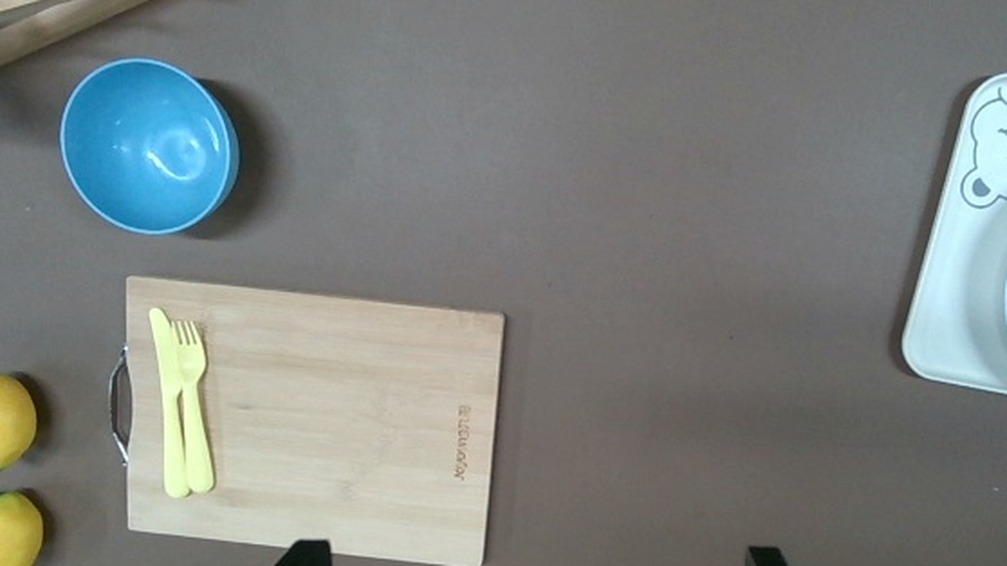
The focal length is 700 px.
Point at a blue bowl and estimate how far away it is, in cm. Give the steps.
Position in the image: (150, 152)
Opposite edges: (89, 204), (205, 88)
Apparent size = √((205 − 89)² + (204 − 88)²) = 164 px
Physical size ≈ 13.5 cm
Depth = focal length × physical size ÷ apparent size = 700 × 13.5 ÷ 164 = 57.6 cm
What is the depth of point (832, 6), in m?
0.581
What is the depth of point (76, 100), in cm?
54.1
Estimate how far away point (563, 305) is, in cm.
62.0
